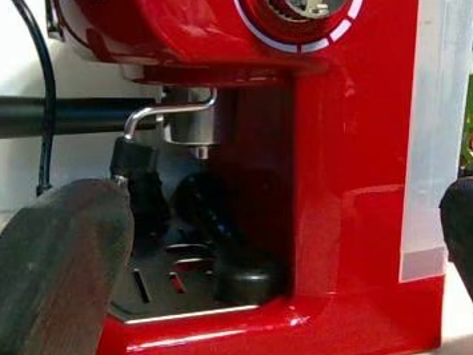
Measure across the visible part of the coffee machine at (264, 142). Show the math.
Actual span: about 26.5 cm
Edge pixels: (25, 113), (456, 167)
Span in the image = sqrt((456 - 25)^2 + (167 - 113)^2) = 434 px
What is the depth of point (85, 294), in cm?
7.7
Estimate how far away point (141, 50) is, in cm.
26.9
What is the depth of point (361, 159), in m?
0.298
